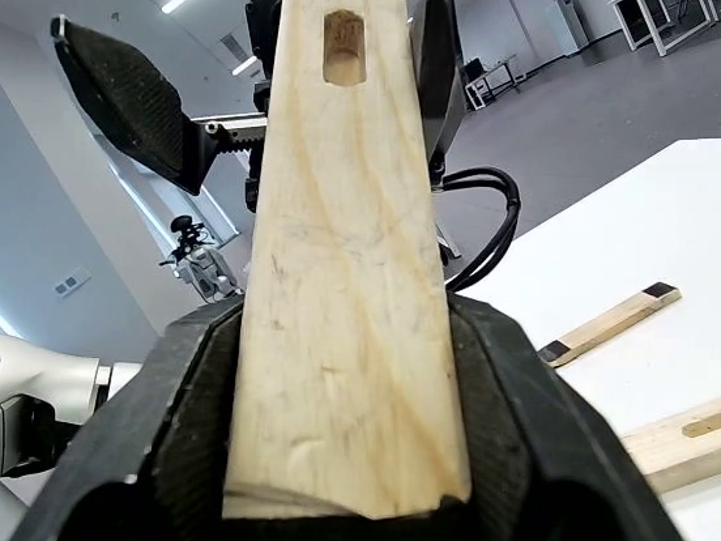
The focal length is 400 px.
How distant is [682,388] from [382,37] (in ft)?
1.123

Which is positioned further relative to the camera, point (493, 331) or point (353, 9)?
point (353, 9)

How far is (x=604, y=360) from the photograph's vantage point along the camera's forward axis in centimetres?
36.8

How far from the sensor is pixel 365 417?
0.219ft

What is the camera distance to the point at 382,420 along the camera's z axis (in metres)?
0.067

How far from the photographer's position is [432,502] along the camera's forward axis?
6.3 cm

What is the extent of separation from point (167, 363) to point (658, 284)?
0.463m

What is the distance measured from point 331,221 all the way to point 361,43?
0.184ft

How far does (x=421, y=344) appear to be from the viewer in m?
0.073

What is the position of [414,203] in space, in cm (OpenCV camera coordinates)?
(1.2, -1.5, 8.7)

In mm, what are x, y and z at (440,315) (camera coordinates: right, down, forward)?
(15, 9, 76)

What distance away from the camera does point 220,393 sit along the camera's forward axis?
6.8 centimetres

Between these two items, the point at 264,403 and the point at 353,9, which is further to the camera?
the point at 353,9

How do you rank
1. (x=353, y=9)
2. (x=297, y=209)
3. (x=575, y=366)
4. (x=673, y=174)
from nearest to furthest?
(x=297, y=209) → (x=353, y=9) → (x=575, y=366) → (x=673, y=174)

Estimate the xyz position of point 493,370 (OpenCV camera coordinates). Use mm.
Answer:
(21, 16, 62)

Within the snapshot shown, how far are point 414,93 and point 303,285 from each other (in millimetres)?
59

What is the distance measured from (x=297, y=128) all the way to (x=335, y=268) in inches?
1.48

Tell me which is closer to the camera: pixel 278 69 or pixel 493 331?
pixel 493 331

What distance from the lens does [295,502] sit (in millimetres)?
62

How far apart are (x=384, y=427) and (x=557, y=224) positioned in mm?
676

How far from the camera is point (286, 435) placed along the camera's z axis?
65 millimetres

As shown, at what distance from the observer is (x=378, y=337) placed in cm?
7.3

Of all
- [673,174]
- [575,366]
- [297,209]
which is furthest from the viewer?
[673,174]
